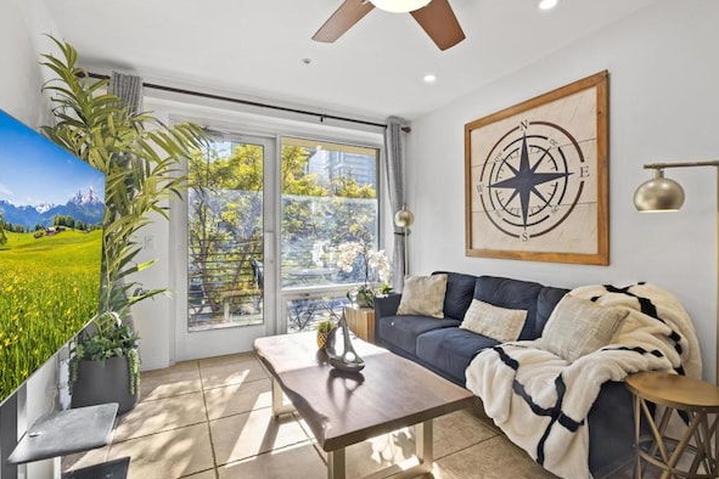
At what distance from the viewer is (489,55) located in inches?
112

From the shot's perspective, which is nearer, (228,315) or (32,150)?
(32,150)

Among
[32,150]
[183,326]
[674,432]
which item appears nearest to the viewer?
[32,150]

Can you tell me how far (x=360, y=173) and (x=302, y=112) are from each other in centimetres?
109

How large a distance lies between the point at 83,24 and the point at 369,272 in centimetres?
346

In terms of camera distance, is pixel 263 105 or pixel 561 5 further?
pixel 263 105

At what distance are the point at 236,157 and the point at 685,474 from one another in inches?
157

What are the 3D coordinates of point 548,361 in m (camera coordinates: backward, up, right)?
(-2.03, -0.68, 1.05)

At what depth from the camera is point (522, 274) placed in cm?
309

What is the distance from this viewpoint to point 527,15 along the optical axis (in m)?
2.32

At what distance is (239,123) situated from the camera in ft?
12.5

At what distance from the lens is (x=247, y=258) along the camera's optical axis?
3.92 metres

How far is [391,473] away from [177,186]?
228 centimetres

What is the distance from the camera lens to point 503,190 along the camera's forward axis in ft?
10.5

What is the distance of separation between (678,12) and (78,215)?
3.36 metres

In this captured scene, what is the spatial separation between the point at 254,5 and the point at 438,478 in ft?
9.34

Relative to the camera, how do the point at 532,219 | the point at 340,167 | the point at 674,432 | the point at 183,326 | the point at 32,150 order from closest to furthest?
the point at 32,150 < the point at 674,432 < the point at 532,219 < the point at 183,326 < the point at 340,167

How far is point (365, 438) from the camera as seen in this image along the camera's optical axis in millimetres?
1417

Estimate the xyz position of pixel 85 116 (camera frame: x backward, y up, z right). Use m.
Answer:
(-2.27, 0.75, -1.66)

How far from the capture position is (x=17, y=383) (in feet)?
3.61

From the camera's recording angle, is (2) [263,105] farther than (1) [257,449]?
Yes

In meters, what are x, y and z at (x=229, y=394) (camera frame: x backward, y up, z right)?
(-2.85, -1.19, -1.00)

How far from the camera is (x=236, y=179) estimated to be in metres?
3.87
